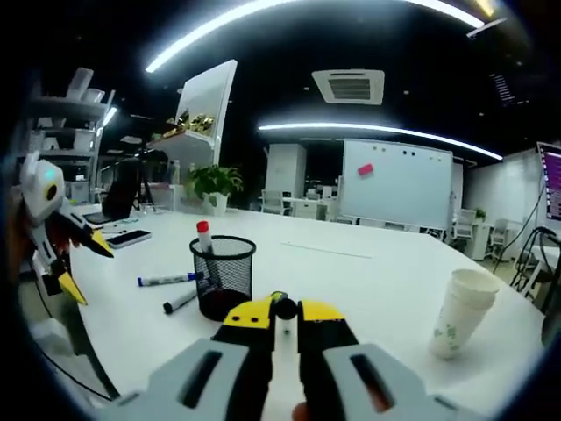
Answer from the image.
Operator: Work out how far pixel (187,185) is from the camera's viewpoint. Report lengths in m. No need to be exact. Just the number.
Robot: 1.05
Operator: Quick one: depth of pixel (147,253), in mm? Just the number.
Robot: 359
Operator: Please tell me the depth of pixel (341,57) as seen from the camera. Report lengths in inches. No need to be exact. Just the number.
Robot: 67
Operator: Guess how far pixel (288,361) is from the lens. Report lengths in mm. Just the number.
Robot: 146
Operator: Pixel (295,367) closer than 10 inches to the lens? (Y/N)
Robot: Y
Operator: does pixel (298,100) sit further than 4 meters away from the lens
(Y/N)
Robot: N
